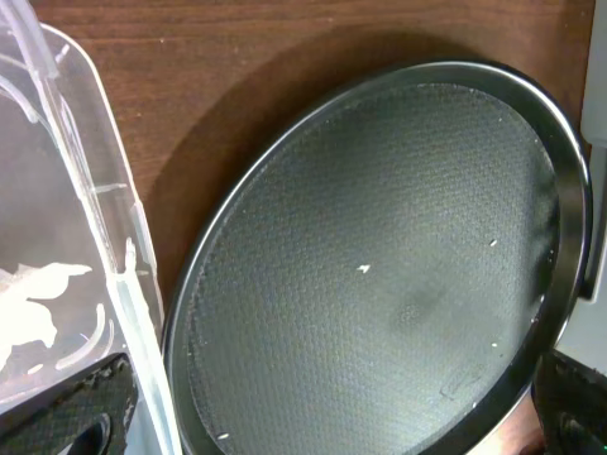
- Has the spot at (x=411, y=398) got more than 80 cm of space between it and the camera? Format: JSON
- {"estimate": false}
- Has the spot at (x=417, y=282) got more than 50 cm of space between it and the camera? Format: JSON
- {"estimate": false}
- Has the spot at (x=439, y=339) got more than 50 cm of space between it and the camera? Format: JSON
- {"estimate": false}
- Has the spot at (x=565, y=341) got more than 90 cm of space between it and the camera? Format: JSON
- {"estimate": false}
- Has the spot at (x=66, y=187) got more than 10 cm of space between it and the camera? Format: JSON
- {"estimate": true}
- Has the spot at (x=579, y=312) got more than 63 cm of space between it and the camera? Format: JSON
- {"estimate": false}
